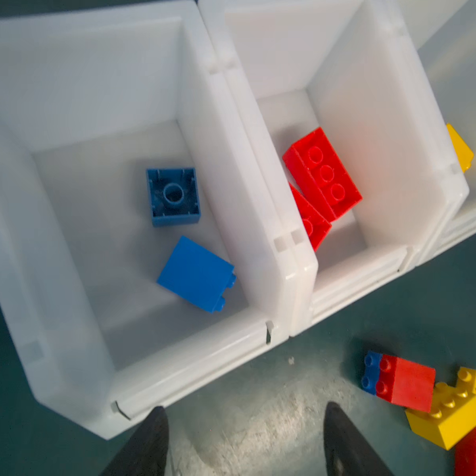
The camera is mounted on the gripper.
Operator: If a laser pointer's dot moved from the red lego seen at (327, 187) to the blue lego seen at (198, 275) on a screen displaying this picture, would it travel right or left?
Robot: left
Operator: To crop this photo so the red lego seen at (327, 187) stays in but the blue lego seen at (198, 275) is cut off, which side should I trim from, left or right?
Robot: left
